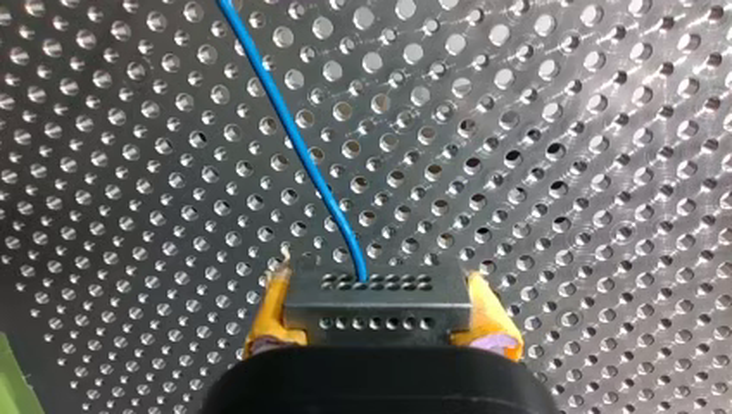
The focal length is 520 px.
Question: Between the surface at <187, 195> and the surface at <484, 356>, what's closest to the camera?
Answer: surface at <484, 356>

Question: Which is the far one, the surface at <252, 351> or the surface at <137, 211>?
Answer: surface at <137, 211>

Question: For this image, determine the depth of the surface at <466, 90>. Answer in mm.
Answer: 251

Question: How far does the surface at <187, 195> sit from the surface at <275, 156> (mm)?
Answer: 58

